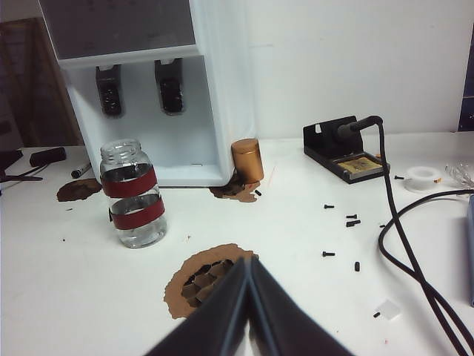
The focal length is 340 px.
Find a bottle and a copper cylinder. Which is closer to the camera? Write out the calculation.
Bottle: at (130, 188), depth ≈ 39.6 cm
Copper cylinder: at (246, 150), depth ≈ 55.7 cm
Depths: 39.6 < 55.7
Closer to the camera: bottle
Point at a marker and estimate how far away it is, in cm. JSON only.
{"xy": [81, 170], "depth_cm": 70.4}
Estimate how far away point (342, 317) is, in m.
0.307
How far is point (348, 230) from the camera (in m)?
0.422
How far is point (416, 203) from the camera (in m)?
0.451
